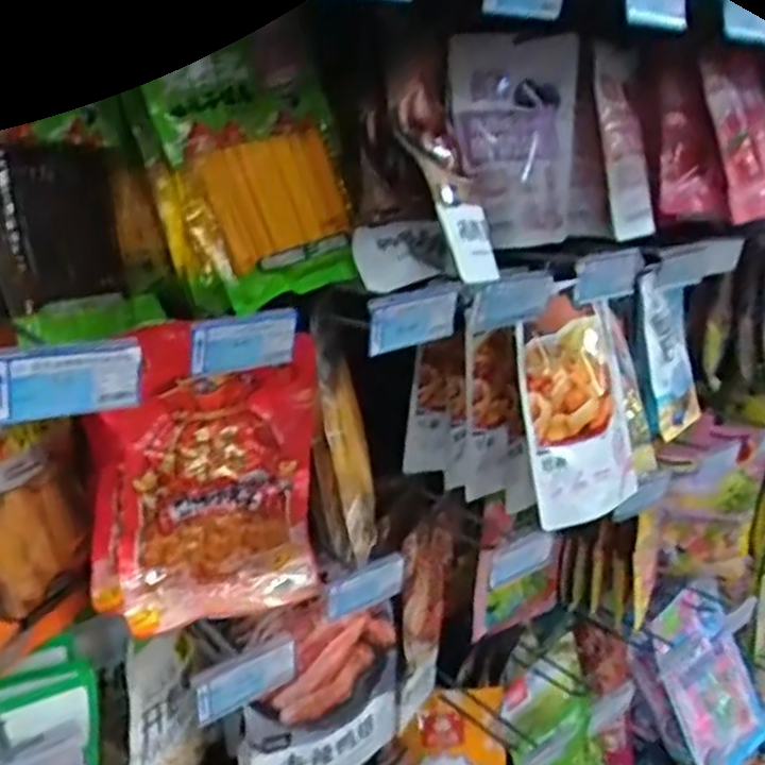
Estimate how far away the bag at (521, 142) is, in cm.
87.0
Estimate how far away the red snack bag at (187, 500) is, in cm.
67.0
